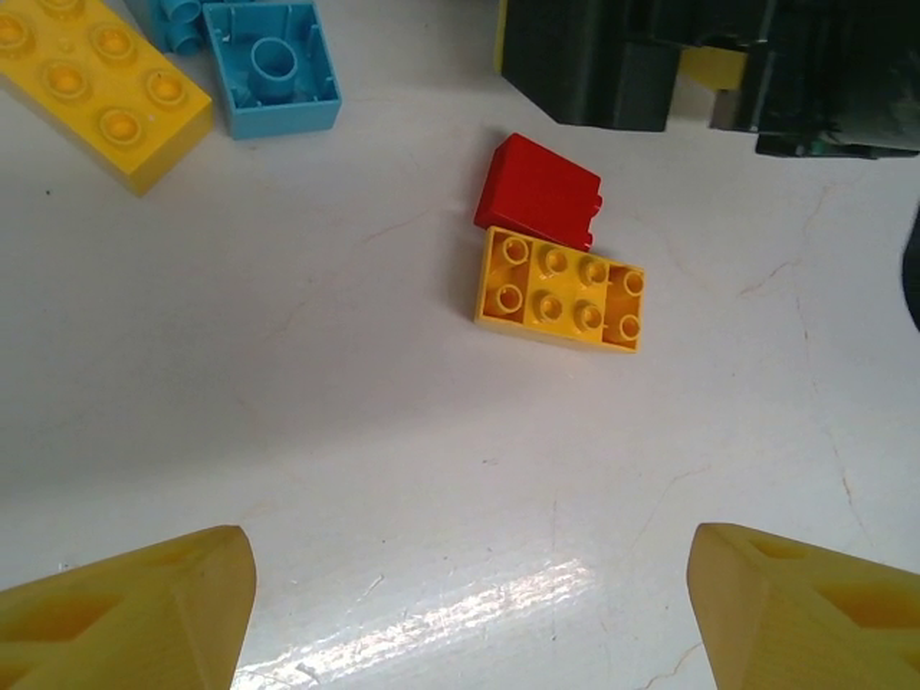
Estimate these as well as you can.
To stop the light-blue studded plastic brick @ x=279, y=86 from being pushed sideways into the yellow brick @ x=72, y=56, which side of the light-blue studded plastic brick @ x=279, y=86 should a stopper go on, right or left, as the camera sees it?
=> Left
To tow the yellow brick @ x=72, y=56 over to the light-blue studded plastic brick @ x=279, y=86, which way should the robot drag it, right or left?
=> Right
